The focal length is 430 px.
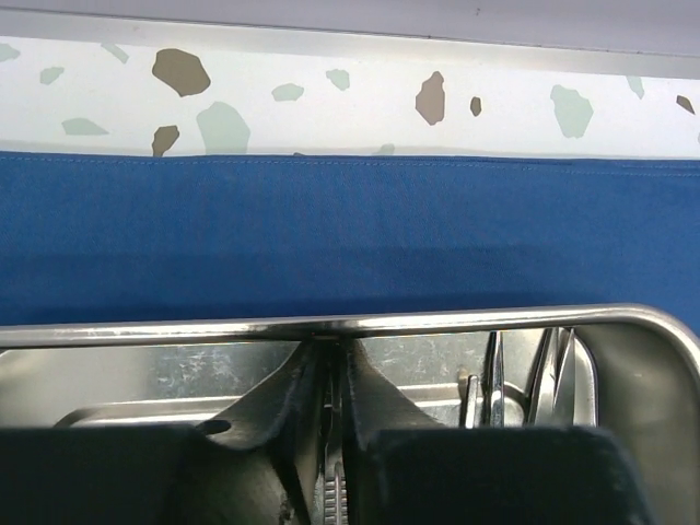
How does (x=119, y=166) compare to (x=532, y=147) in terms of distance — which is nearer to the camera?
(x=119, y=166)

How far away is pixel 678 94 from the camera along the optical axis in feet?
0.58

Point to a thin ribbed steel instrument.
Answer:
[331, 487]

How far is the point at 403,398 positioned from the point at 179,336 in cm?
5.6

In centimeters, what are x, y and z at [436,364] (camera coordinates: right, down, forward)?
(3.0, 3.7, 15.9)

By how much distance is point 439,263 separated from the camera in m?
0.15

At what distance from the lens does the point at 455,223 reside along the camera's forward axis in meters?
0.16

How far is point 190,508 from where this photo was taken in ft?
0.16

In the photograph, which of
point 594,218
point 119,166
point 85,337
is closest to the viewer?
point 85,337

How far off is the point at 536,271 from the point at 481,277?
2.2cm

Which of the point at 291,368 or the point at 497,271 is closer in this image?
the point at 291,368

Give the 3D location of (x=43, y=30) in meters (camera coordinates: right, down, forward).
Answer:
(-0.112, -0.084, 0.151)

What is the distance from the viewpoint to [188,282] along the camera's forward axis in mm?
144

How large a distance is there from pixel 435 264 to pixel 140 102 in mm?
122

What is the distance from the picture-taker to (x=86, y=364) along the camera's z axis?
14.6cm

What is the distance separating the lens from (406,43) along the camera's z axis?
0.17 m

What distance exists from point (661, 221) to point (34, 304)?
231 millimetres

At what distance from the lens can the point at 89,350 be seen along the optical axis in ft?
0.48
